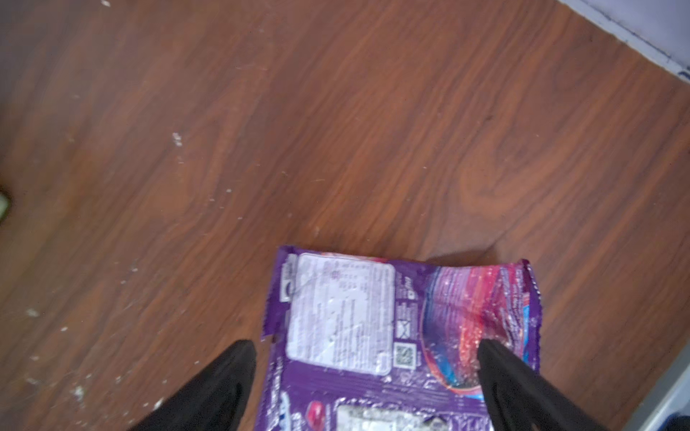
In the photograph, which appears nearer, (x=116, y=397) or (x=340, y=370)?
(x=340, y=370)

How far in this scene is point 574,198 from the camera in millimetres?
156

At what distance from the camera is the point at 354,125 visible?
0.568 ft

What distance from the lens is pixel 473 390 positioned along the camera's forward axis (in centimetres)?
12.9

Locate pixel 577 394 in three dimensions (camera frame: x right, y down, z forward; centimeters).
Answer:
(13.7, 10.1, 14.7)

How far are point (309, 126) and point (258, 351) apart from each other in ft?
0.504

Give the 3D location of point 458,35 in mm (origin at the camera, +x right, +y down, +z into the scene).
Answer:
(75, -119, 171)

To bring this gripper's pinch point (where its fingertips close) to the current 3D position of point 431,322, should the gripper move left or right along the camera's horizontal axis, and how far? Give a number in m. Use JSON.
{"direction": "right", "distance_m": 0.044}

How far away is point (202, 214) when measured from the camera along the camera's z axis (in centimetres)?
17.9

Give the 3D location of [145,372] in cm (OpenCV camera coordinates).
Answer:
(-15.2, 10.7, 17.7)

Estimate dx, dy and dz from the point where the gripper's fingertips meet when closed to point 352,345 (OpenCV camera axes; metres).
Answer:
(-0.001, 0.018, 0.043)

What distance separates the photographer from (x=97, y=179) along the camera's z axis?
190mm

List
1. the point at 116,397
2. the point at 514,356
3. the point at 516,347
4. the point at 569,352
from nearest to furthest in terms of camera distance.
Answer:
the point at 514,356
the point at 516,347
the point at 569,352
the point at 116,397

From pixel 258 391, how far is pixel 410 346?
111 millimetres

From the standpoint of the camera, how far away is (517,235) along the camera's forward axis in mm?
158

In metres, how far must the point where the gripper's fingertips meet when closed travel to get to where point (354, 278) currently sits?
0.054

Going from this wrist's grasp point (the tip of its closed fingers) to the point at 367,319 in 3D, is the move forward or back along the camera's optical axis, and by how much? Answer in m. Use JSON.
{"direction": "forward", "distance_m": 0.044}

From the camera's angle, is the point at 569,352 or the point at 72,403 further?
the point at 72,403

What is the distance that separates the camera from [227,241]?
0.176 metres

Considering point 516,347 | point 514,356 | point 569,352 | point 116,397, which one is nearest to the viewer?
point 514,356

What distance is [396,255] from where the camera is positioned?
0.164 metres

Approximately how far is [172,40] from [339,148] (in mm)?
161

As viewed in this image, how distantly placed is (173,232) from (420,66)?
21.3 cm

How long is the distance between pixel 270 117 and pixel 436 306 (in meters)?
0.165

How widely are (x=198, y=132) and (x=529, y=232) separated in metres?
0.244

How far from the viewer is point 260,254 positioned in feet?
0.567
